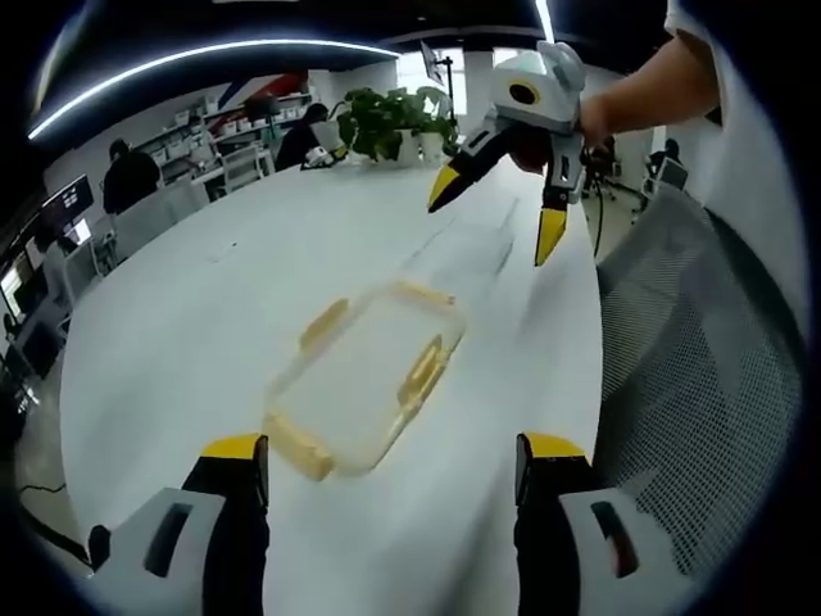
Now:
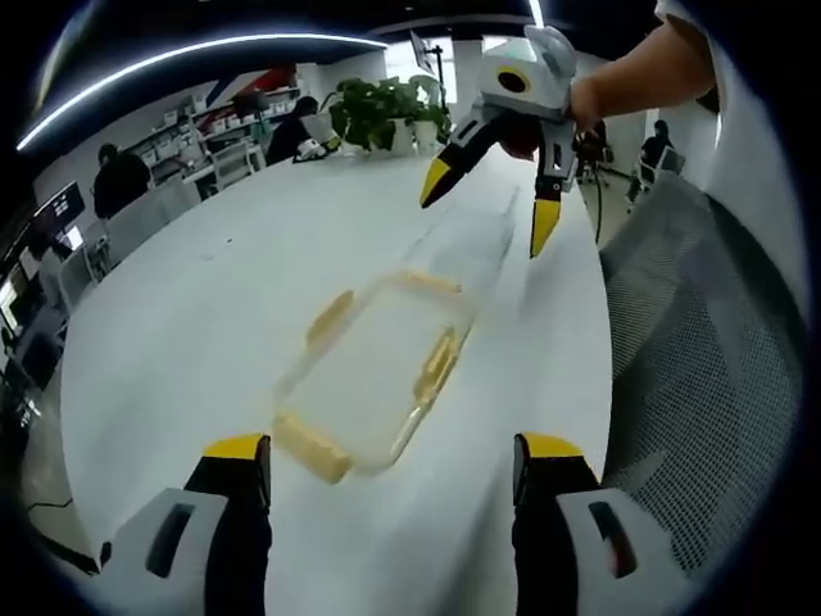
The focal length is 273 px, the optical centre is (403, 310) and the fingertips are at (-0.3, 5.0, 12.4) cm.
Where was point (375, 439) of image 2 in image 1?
[362, 442]
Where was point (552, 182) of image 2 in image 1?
[559, 192]
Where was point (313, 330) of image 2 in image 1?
[307, 335]
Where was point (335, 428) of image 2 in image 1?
[323, 429]
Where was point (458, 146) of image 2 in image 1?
[469, 155]
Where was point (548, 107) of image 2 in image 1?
[557, 120]
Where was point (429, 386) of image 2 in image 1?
[413, 394]
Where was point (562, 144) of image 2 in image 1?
[570, 156]
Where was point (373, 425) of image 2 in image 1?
[359, 428]
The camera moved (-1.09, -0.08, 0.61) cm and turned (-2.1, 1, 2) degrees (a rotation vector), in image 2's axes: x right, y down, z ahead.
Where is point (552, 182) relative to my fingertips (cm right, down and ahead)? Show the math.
Match in image 1: (559, 192)
Lens distortion: too large to triangulate
Depth by eye ≈ 17.9 cm
Right of the camera ≈ 12.1 cm
Down from the camera ≈ -10.4 cm
From the fingertips = (right, down, depth) - fingertips = (12.1, -10.4, 17.9) - (-0.3, 5.0, 12.4) = (12.4, -15.4, 5.5) cm
Would the fingertips close on that exact spot? no
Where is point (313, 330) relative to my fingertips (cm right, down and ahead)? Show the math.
Match in image 1: (307, 335)
Lens distortion: too large to triangulate
Depth by eye ≈ 20.6 cm
Right of the camera ≈ -7.0 cm
Down from the camera ≈ 1.5 cm
From the fingertips = (right, down, depth) - fingertips = (-7.0, 1.5, 20.6) - (-0.3, 5.0, 12.4) = (-6.7, -3.5, 8.2) cm
Would the fingertips close on that exact spot? no
